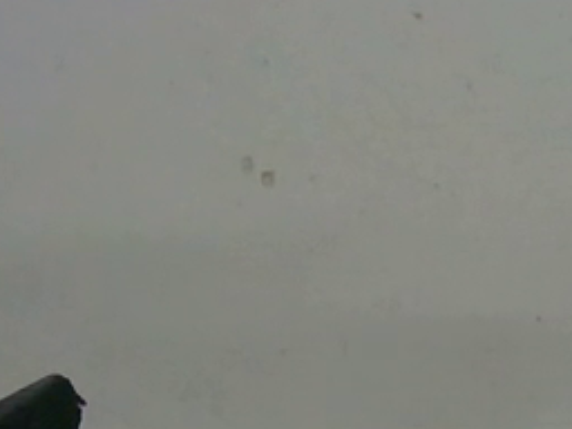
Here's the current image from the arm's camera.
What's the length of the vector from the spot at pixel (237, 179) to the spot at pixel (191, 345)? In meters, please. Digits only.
0.072
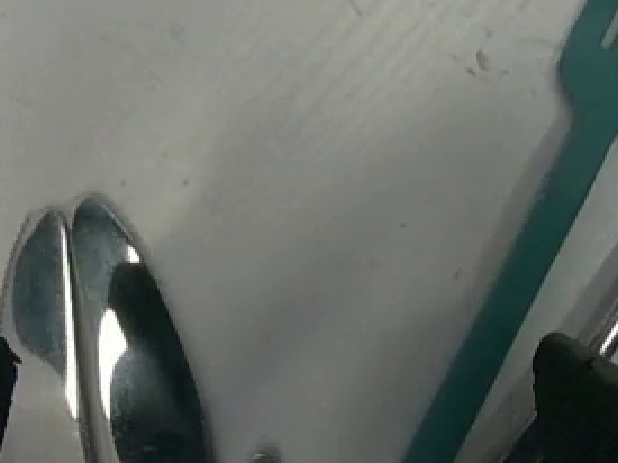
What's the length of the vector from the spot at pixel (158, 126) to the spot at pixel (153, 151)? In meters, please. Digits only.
0.005
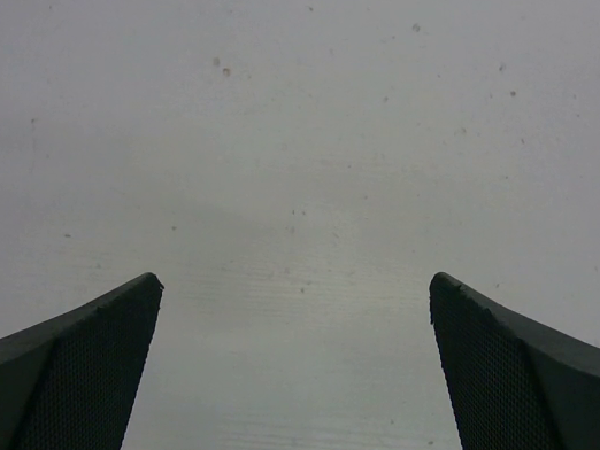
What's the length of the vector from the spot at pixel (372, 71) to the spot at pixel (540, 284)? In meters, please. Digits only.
0.230
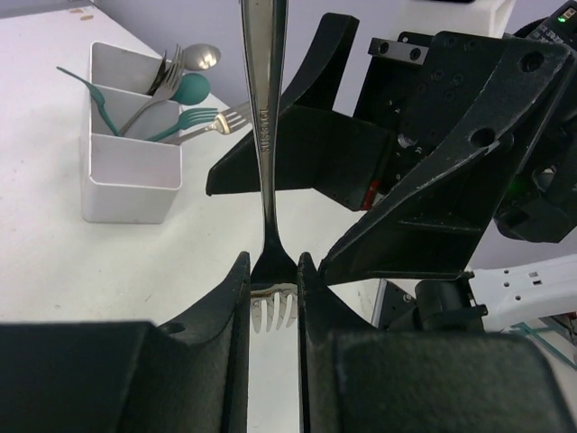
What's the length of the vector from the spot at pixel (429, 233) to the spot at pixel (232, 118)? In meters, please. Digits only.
0.300
